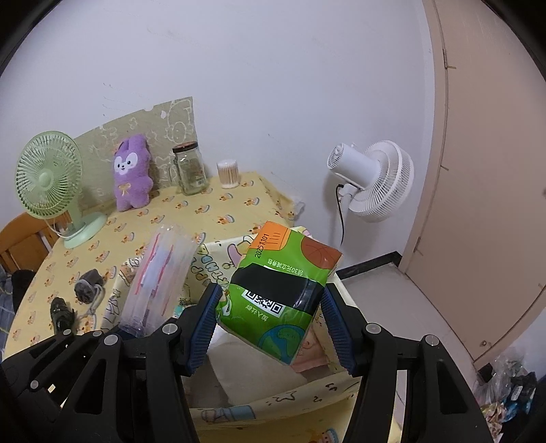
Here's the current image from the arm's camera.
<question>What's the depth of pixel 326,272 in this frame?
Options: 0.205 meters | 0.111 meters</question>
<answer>0.111 meters</answer>
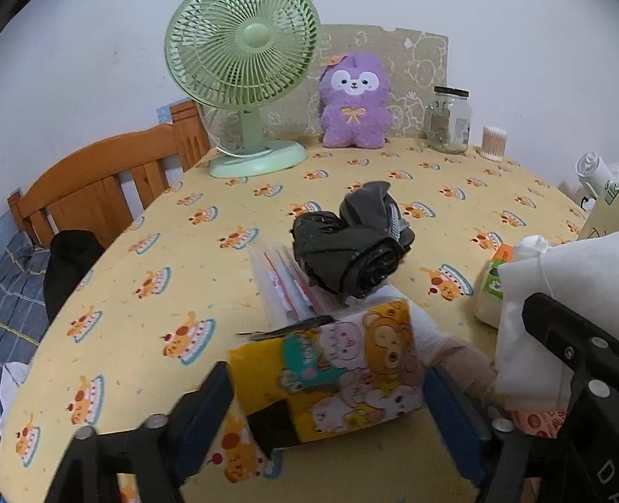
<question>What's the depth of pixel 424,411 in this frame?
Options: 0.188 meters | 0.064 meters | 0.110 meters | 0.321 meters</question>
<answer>0.110 meters</answer>
